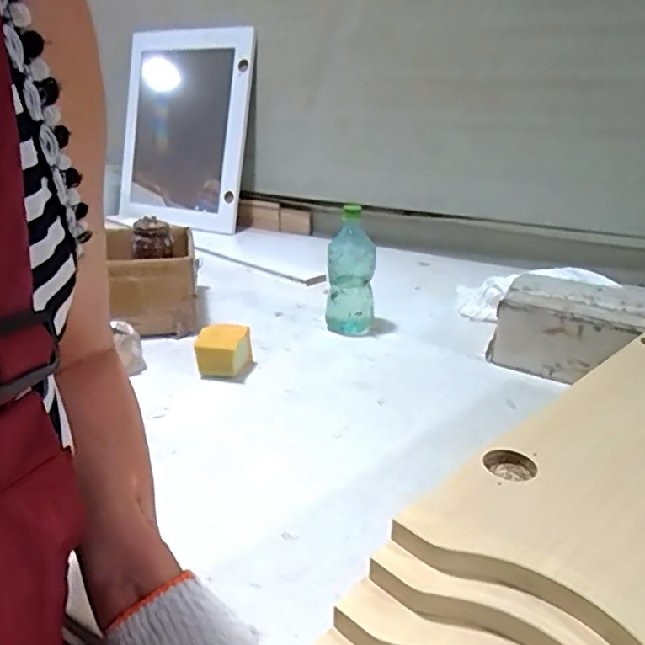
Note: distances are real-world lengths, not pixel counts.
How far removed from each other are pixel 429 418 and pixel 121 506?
1.333 feet

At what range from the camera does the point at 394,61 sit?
1.556 meters

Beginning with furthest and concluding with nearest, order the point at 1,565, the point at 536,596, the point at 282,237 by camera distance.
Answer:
the point at 282,237
the point at 536,596
the point at 1,565

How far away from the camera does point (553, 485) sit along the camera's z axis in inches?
24.29

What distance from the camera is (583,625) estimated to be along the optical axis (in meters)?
0.281

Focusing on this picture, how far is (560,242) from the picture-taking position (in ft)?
4.356

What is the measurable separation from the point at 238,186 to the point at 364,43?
53.5 cm

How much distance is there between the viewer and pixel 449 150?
153.0 cm

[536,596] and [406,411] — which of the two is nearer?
[536,596]

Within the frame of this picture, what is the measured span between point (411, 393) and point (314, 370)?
0.153 m

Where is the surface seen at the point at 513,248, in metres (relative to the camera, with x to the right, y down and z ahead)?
(0.466, -0.180, 1.383)

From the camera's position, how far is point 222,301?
1.083 metres

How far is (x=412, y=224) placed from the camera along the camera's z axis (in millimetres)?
1557

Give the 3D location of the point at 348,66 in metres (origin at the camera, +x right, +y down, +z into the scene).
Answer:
(0.074, -0.743, 1.642)

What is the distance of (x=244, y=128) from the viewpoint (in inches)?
63.20

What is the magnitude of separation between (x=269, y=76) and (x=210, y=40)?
20.2 centimetres

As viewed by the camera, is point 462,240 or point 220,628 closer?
point 220,628

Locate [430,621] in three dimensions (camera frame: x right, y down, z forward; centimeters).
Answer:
(5.7, 15.8, 29.9)

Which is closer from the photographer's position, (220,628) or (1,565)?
(1,565)

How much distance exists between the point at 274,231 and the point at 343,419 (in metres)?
1.042

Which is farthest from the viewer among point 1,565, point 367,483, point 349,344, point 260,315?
point 260,315

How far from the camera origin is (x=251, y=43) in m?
1.572

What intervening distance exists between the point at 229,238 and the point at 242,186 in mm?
178
